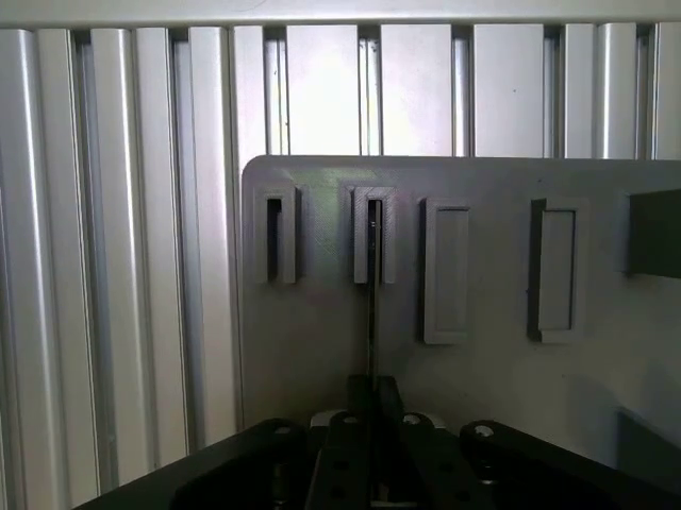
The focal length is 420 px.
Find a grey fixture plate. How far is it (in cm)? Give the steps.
Location: (466, 358)
Endpoints: (459, 424), (462, 159)
Span in pixels = √((462 - 459)² + (424 - 159)²) = 265 px
Physical span ≈ 11.2 cm
Depth = focal length · physical span / span in pixels = 420 · 11.2 / 265 = 17.8 cm
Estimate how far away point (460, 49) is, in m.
0.180
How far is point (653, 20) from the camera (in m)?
0.179
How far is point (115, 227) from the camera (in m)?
0.177
